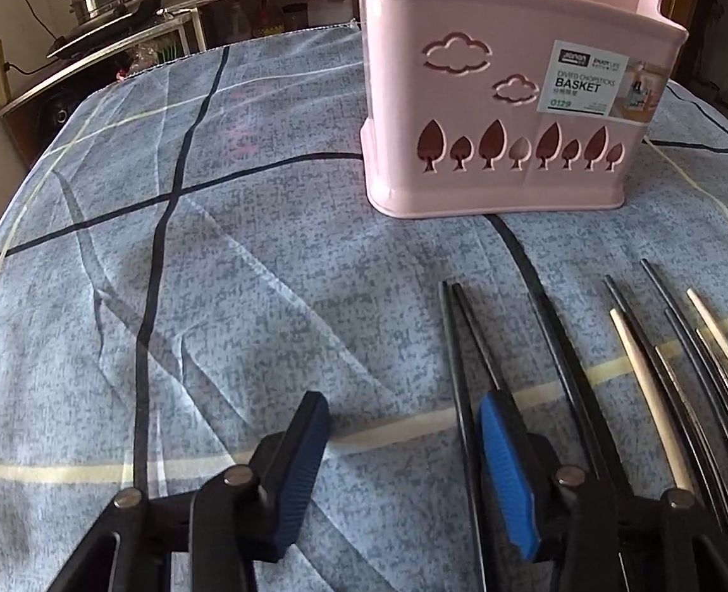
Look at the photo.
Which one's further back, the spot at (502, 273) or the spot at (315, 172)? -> spot at (315, 172)
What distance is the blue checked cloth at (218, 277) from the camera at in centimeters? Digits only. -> 16.0
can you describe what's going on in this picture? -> a robot gripper with blue pads is reaching over a table covered in a greyish-blue cloth with dark and pale lines. several dark and light chopsticks lie on the cloth to the right, and a pink basket with cut-out clouds and trees stands behind them. part of a cluttered room shows in the background.
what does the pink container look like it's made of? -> plastic
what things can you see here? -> pink basket, chopsticks, tablecloth, gripper fingers, label
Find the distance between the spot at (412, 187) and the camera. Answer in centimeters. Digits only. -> 17.0
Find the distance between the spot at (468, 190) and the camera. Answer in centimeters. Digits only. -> 17.2
